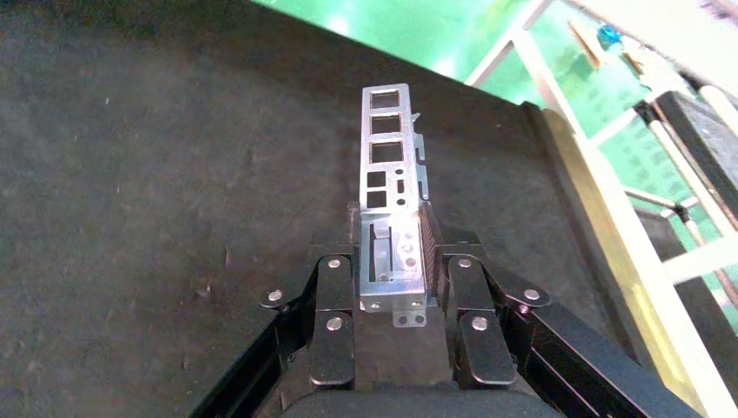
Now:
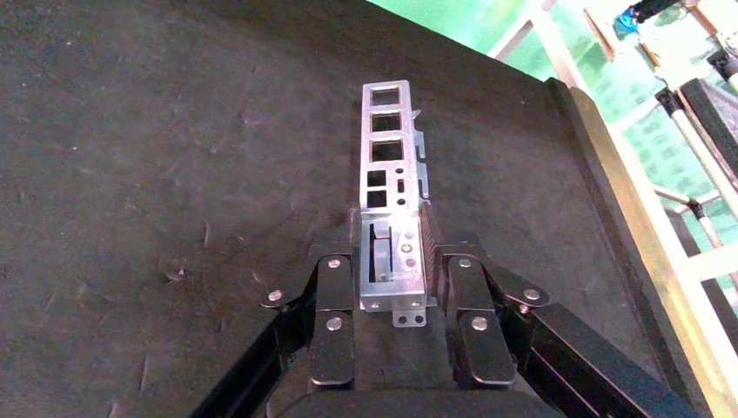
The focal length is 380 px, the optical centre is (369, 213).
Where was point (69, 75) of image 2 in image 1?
[110, 128]
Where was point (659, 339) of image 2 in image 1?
[624, 335]
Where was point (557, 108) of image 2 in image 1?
[531, 130]
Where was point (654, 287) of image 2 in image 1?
[620, 290]
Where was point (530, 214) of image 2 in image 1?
[505, 228]
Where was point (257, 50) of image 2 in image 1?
[262, 95]
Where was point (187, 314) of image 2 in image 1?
[214, 323]
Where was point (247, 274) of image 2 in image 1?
[262, 289]
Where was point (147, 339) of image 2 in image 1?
[184, 344]
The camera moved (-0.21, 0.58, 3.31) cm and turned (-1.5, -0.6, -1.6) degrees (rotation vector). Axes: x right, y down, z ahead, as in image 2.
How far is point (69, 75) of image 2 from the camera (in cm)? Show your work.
Match in image 1: (110, 128)
Lens distortion: small
Without the rotation = (110, 128) rotated by (1.5, 0.6, 1.6) degrees = (117, 111)
Parallax in x = 117 − 69 = 48 px
Pixels from centre = 117 − 369 = -252 px
Depth = (focal length × move right − pixels from centre × move ahead) ÷ parallax = (380 × (-0.21) − (-252) × 3.31) ÷ 48 = (-79.8 − (-834.12)) ÷ 48 = 754.32 ÷ 48 = 15.7 cm
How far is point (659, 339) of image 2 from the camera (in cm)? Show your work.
Match in image 1: (624, 335)
Lens distortion: small
Without the rotation = (624, 335) rotated by (1.5, 0.6, 1.6) degrees = (624, 332)
Parallax in x = 624 − 659 = -35 px
Pixels from centre = 624 − 369 = 255 px
Depth = (focal length × move right − pixels from centre × move ahead) ÷ parallax = (380 × (-0.21) − 255 × 3.31) ÷ (-35) = (-79.8 − 844.05) ÷ (-35) = -923.85 ÷ (-35) = 26.4 cm
